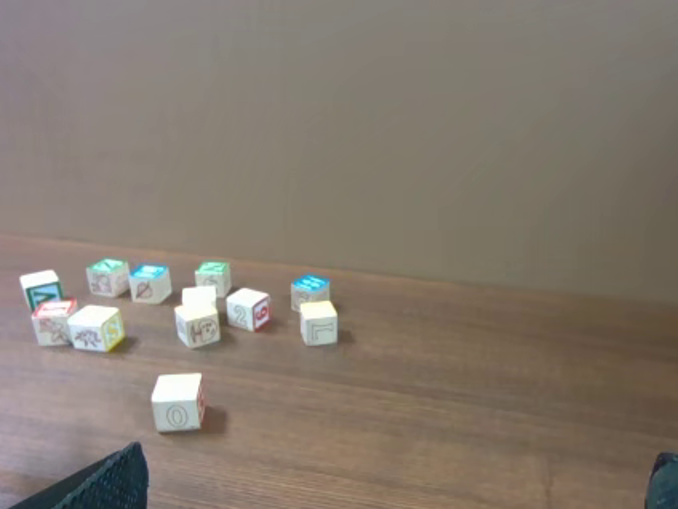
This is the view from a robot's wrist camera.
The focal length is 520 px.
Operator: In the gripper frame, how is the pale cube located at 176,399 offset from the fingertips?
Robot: left 15.5 centimeters, then down 14.9 centimeters, then forward 22.1 centimeters
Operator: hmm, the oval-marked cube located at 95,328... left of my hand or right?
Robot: left
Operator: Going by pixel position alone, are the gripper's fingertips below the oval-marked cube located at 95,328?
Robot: yes
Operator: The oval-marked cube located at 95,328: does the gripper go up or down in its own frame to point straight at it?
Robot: down
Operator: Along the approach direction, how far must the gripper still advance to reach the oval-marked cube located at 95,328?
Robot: 31.6 centimeters
